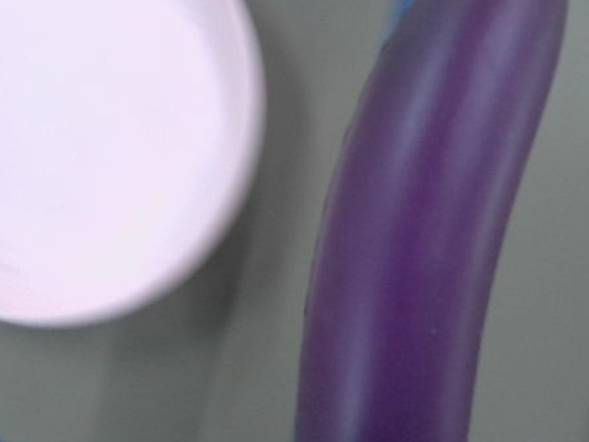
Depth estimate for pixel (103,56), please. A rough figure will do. 11 in
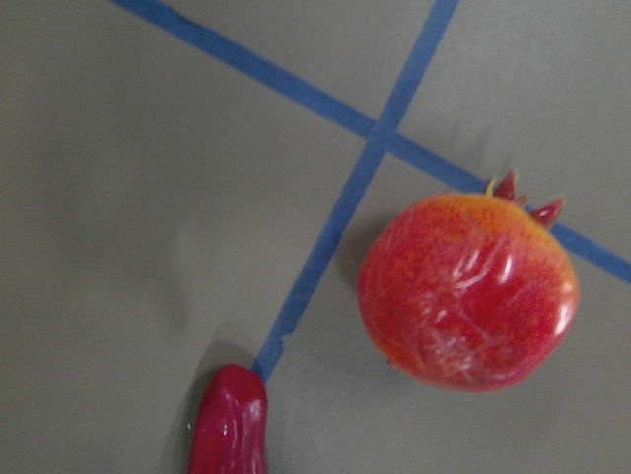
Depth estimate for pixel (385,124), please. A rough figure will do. 8 in
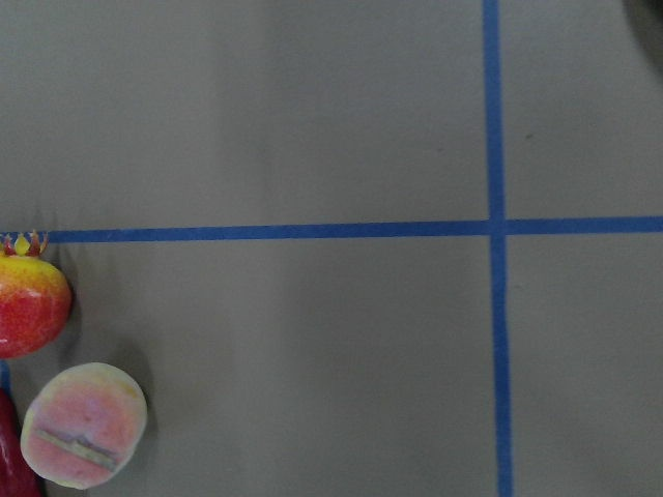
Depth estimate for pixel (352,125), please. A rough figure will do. 13 in
